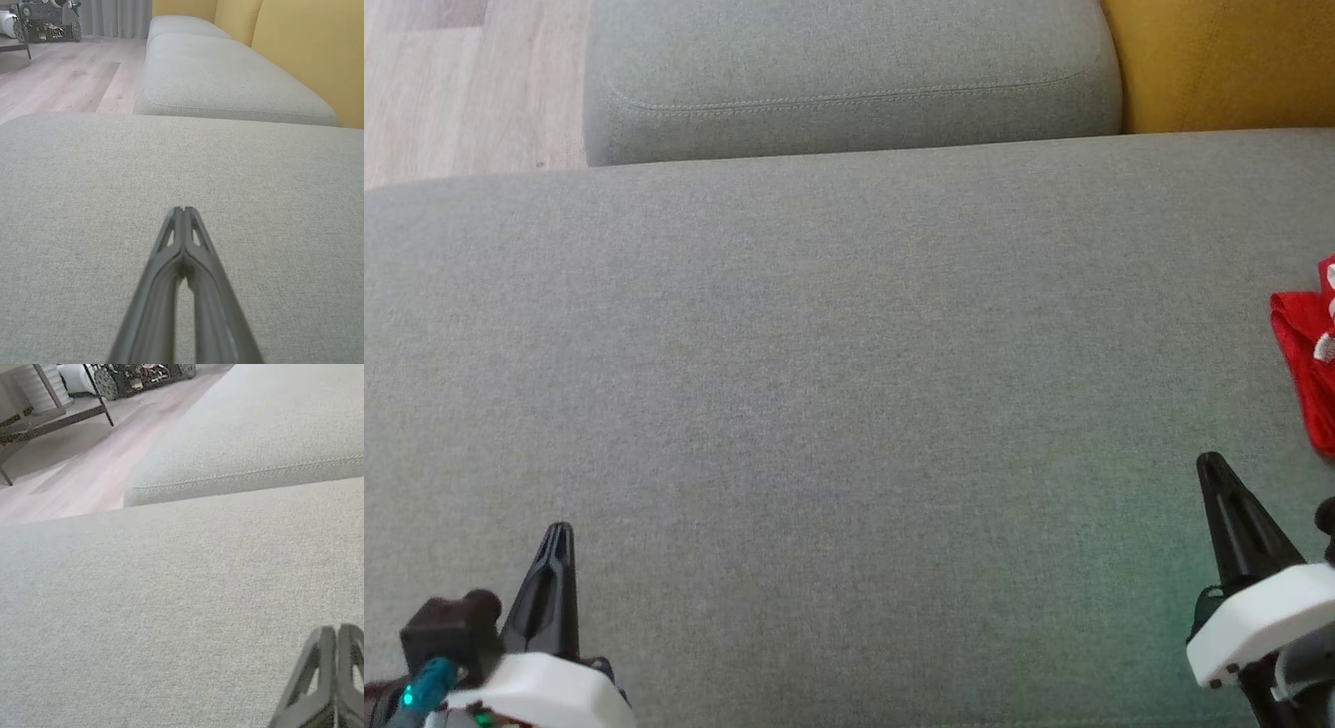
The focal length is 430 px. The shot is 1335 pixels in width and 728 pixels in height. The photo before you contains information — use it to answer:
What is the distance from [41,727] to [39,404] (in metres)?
3.518

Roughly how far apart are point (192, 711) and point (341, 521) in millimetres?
202

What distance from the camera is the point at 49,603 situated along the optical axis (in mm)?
402

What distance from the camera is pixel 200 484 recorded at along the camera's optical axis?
68.2 centimetres

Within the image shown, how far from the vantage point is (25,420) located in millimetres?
3474

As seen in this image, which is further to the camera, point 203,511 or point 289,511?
point 203,511

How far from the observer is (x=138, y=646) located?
1.011 feet

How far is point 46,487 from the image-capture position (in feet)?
6.905

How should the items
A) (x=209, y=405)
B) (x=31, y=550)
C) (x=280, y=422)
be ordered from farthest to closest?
1. (x=209, y=405)
2. (x=280, y=422)
3. (x=31, y=550)

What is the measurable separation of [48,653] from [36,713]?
0.179 ft

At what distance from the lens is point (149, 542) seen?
0.437m

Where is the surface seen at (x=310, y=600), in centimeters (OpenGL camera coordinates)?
(8.1, -3.5, -27.6)

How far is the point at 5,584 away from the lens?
469 mm

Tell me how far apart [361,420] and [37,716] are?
0.561 meters

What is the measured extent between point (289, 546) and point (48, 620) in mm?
195

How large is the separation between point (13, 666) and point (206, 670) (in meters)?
0.151

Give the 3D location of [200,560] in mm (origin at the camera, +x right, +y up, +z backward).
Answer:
(15, -12, -371)

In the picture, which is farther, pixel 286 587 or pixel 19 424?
pixel 19 424

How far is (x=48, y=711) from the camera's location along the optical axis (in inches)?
11.53

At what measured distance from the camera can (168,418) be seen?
2.554 m

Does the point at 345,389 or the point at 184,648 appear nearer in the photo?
the point at 184,648

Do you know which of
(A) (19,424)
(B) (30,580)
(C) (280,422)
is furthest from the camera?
(A) (19,424)

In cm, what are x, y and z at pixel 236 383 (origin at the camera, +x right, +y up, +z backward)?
(12.3, 35.7, -101.8)
